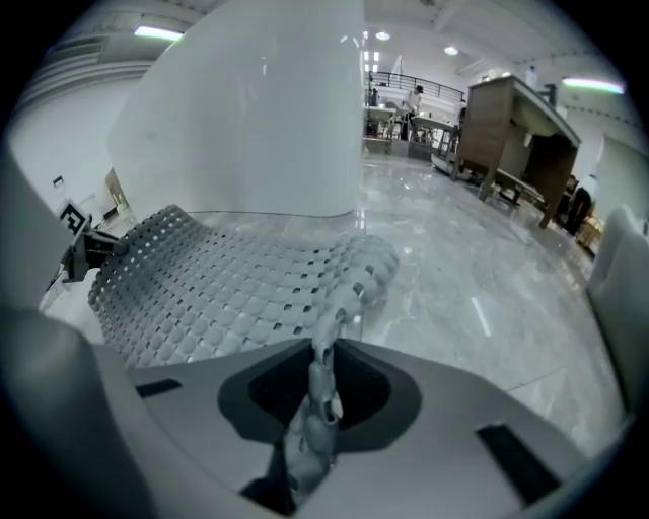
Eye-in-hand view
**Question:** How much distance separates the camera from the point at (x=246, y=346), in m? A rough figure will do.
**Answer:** 0.13 meters

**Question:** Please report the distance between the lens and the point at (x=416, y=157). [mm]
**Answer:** 2306 millimeters

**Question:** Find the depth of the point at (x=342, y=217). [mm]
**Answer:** 351 millimeters

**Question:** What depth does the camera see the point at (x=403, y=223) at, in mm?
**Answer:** 334 millimeters

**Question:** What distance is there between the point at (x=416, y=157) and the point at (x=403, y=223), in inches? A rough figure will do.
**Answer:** 122 inches

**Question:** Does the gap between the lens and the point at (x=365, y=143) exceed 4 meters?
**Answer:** Nope

